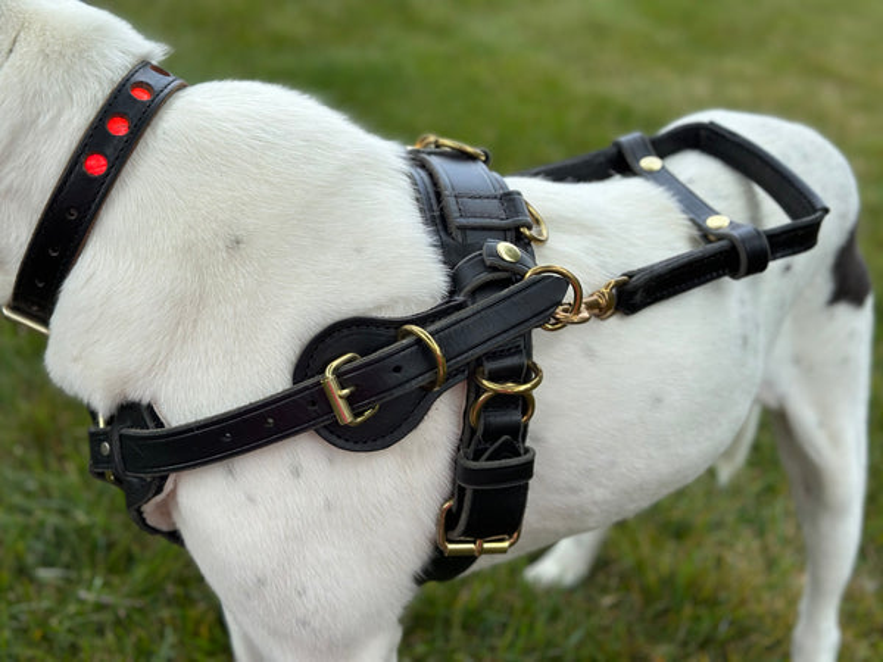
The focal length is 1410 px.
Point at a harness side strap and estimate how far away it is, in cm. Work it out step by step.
Position in the image: (311, 396)
Edges: (94, 471), (567, 286)
Apparent span = √((567 - 94)² + (471 - 286)²) = 508 px
True span ≈ 32.2 cm
Depth = focal length × true span / apparent span = 1410 × 32.2 / 508 = 89.4 cm
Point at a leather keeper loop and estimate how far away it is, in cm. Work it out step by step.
Position in the image: (495, 471)
Edges: (456, 475), (532, 467)
Apparent span = √((532 - 456)² + (475 - 467)²) = 76 px
True span ≈ 5.0 cm
Depth = focal length × true span / apparent span = 1410 × 5.0 / 76 = 92.8 cm
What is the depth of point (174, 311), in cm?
90.0
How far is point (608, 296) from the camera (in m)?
0.977
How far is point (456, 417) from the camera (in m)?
0.943
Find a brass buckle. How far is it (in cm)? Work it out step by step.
Position in the image: (471, 545)
Edges: (437, 533), (509, 547)
Apparent span = √((509 - 437)² + (547 - 533)²) = 73 px
True span ≈ 5.0 cm
Depth = focal length × true span / apparent span = 1410 × 5.0 / 73 = 96.6 cm
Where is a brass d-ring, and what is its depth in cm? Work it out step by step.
Position in the image: (506, 392)
Edges: (470, 408), (542, 381)
Apparent span = √((542 - 470)² + (408 - 381)²) = 77 px
True span ≈ 5.0 cm
Depth = focal length × true span / apparent span = 1410 × 5.0 / 77 = 91.6 cm
